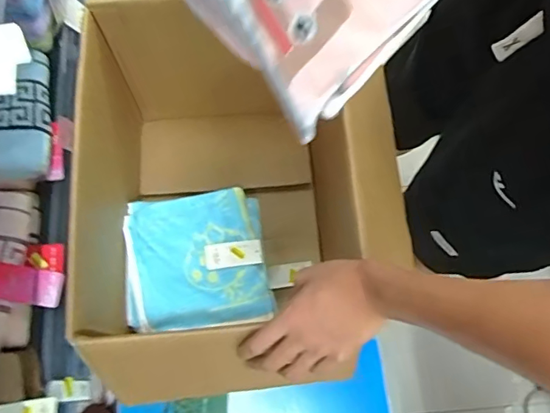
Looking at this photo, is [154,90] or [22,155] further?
[154,90]

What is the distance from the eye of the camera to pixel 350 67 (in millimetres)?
388

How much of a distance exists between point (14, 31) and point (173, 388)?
16.19 inches

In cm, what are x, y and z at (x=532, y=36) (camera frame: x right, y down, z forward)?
(23.4, -15.5, 44.5)

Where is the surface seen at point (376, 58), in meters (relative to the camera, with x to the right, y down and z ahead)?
(0.083, -0.120, 0.396)

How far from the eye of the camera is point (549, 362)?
0.915 ft

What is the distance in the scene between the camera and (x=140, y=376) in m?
0.536

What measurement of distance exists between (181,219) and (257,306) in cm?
16.8

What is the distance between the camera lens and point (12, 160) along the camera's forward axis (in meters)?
0.590

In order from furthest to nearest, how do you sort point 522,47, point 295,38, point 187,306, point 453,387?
point 453,387 > point 187,306 > point 522,47 > point 295,38

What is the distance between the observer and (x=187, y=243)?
0.710 m

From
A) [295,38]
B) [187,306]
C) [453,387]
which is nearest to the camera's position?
[295,38]

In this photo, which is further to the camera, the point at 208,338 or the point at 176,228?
the point at 176,228

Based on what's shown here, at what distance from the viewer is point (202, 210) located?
0.716m

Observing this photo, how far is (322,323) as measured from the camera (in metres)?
0.467

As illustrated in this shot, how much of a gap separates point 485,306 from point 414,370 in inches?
42.00

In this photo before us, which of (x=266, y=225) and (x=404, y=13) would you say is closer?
(x=404, y=13)

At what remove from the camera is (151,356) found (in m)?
0.515

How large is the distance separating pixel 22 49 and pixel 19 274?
10.30 inches

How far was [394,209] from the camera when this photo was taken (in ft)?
2.060

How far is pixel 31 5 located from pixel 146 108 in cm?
29.0

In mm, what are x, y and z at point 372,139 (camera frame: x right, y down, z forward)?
(133, -92, 664)

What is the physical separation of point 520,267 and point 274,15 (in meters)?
0.448
